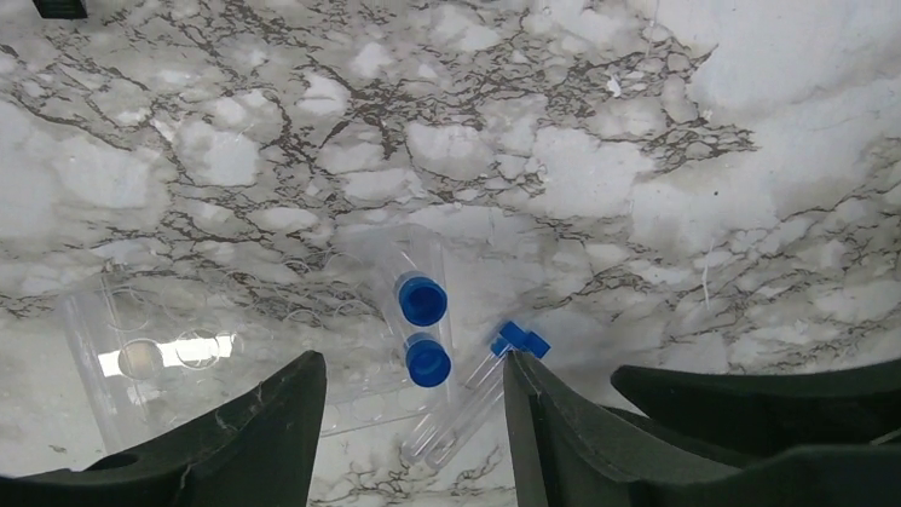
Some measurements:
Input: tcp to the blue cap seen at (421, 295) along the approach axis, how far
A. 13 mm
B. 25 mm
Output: A
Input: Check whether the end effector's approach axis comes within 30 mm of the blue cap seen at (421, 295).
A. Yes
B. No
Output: A
